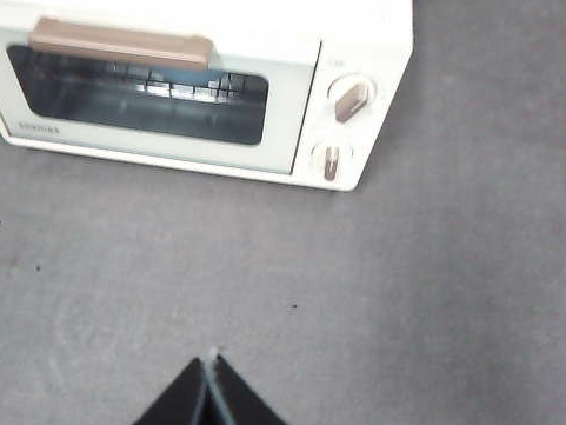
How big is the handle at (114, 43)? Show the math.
Real size ~ 13.2 cm
Opposite edges: (31, 33), (210, 55)
Size in pixels = sqrt((210 - 31)**2 + (55 - 33)**2) = 180 px
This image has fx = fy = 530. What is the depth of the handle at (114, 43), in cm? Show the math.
Depth = focal length * real size / size in pixels = 530 * 13.2 / 180 = 38.9 cm
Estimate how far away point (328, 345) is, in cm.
48.0
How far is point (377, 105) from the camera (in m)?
0.423
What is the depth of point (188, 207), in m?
0.545
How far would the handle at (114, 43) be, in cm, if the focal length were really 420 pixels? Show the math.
Depth = focal length * real size / size in pixels = 420 * 13.2 / 180 = 30.8 cm
